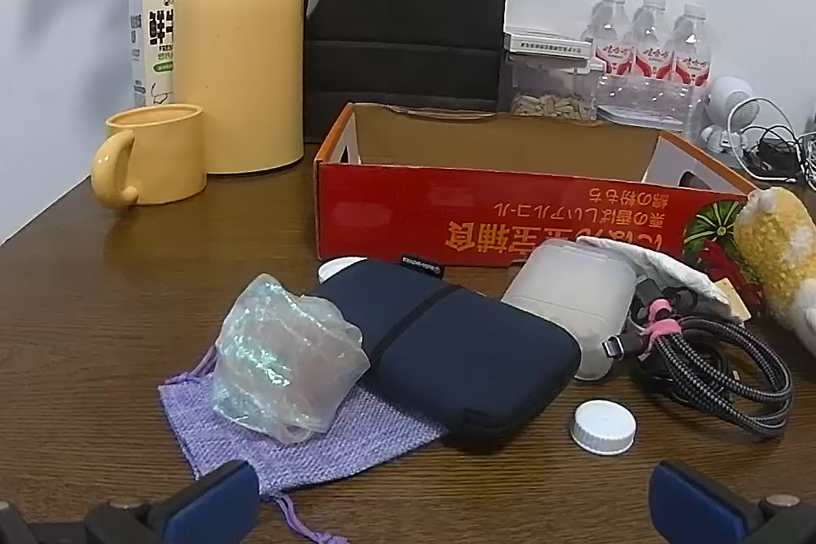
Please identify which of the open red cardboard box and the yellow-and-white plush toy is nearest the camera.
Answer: yellow-and-white plush toy
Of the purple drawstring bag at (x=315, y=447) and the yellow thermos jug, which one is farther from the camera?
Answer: yellow thermos jug
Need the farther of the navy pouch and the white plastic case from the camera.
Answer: white plastic case
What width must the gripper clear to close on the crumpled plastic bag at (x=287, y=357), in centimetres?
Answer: 6.0
